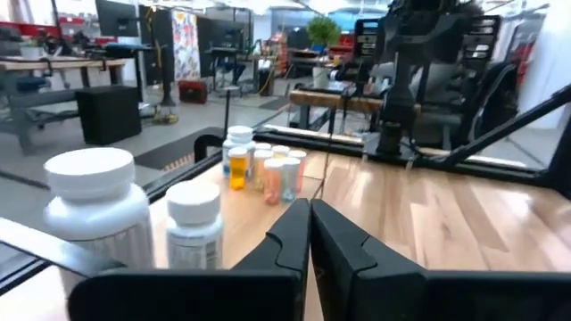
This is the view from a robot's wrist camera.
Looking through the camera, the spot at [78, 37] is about 137 in away.
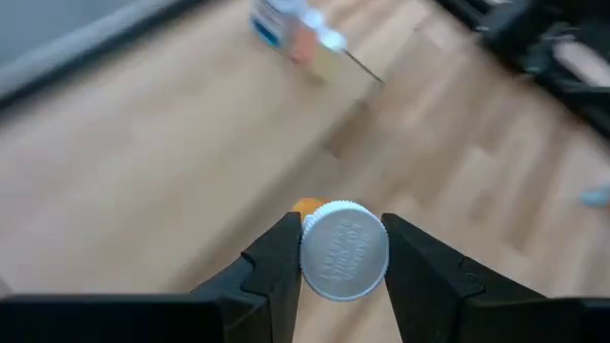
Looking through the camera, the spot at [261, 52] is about 16 in away.
